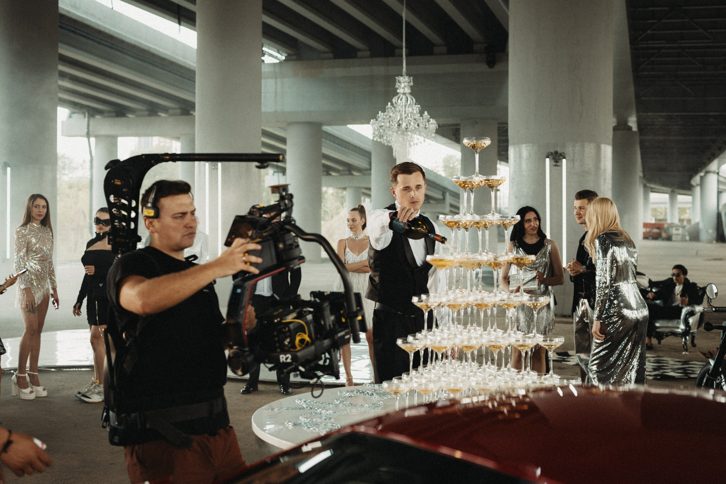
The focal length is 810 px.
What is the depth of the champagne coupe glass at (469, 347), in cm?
298.5
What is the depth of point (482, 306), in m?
2.950
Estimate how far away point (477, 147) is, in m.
3.083
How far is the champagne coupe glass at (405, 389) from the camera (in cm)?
319.4
